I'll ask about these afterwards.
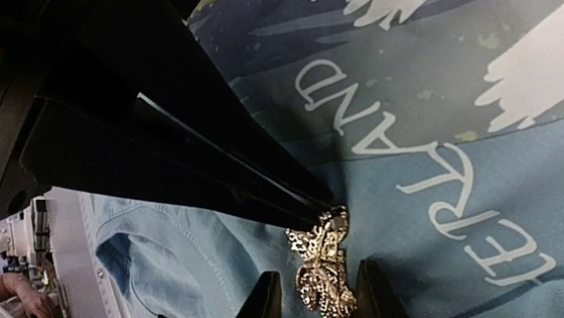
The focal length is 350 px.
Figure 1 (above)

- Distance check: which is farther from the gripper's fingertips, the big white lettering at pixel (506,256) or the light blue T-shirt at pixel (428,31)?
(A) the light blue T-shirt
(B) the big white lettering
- A
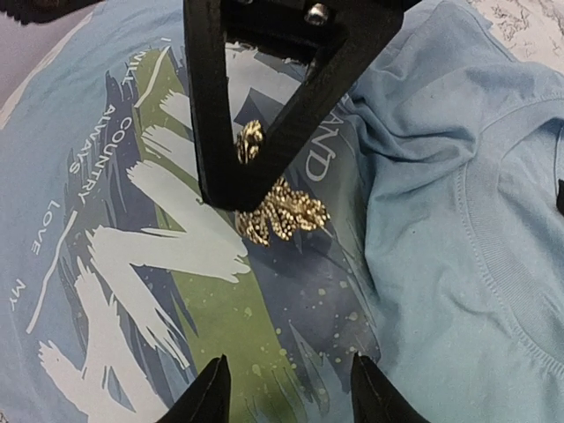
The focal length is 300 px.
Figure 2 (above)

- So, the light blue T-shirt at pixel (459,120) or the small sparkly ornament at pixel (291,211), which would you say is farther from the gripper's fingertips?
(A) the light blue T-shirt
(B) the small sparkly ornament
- A
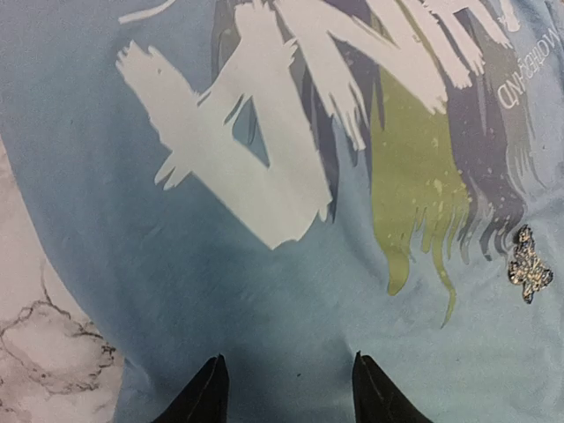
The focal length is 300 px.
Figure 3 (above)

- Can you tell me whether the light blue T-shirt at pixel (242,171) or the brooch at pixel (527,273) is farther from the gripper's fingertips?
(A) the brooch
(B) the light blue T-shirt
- A
